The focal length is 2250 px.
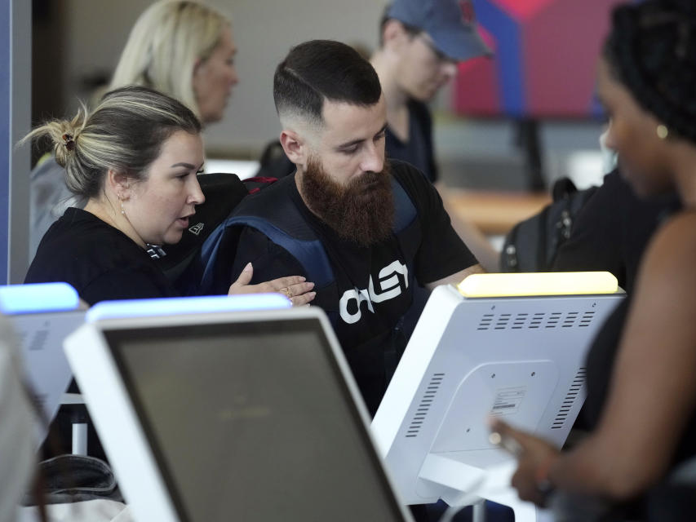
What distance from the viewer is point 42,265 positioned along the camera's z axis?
4.67 meters

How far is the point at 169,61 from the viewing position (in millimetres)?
7019

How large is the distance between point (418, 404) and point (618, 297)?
0.39 metres

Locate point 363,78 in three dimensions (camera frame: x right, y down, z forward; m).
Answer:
(0.03, -0.40, 4.91)

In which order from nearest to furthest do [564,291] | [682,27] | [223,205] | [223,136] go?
[682,27], [564,291], [223,205], [223,136]

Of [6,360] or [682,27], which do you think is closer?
[6,360]

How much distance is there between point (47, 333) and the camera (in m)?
2.94

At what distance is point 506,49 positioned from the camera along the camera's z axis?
20596 mm

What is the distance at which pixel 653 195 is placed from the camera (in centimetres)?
272

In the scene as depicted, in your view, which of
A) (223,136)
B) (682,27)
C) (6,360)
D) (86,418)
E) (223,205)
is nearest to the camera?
(6,360)

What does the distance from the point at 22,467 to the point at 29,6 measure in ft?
12.0

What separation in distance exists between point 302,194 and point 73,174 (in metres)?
0.56

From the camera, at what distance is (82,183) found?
5.09 meters

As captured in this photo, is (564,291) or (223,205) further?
(223,205)

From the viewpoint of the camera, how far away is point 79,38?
71.4ft

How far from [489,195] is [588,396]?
1636cm

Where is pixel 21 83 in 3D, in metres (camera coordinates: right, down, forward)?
(-0.83, -0.45, 5.71)

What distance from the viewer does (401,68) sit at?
7914 mm

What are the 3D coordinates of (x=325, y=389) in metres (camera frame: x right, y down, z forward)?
(-0.03, 0.17, 2.95)

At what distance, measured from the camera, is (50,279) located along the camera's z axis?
4616mm

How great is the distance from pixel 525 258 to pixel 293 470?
13.1 feet

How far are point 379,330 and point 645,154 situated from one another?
2.21 m

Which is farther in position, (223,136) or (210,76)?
(223,136)
